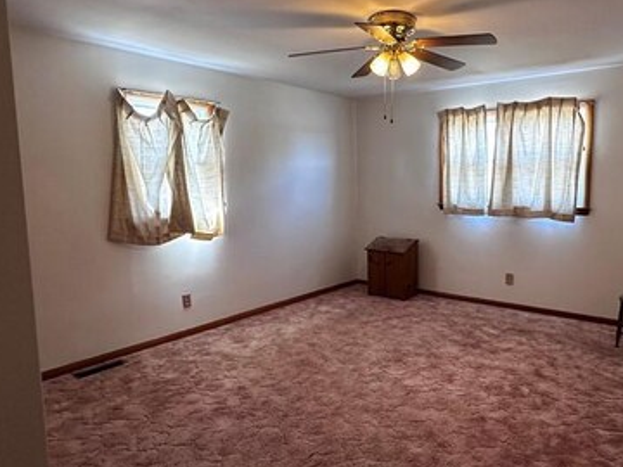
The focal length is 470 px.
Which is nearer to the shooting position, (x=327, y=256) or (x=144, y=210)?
(x=144, y=210)

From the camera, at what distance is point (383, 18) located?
8.33ft

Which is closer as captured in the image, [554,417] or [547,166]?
[554,417]

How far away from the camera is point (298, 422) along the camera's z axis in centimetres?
268

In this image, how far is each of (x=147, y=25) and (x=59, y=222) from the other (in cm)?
146

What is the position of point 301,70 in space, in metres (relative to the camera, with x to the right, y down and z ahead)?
(-0.04, -1.42, 4.13)

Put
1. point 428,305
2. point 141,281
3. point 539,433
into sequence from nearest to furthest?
point 539,433, point 141,281, point 428,305

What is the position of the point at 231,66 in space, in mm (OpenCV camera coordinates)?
(-635, -1416, 4134)

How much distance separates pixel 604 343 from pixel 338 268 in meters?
3.02

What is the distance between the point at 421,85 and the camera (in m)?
4.69

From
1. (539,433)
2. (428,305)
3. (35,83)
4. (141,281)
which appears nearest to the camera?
(539,433)

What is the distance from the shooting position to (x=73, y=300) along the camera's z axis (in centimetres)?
363

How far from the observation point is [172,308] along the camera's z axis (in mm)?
4170

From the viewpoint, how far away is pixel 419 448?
2.32 metres

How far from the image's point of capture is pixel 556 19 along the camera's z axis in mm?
2569

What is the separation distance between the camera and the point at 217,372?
3455mm

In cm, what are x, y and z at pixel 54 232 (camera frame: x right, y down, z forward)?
(-168, -1, 352)

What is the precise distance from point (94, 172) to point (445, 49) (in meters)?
2.71

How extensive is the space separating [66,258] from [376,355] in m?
2.29

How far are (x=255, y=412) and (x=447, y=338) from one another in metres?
1.78

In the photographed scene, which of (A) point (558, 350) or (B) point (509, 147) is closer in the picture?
(A) point (558, 350)

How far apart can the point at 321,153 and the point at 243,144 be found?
108cm

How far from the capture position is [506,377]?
301 centimetres
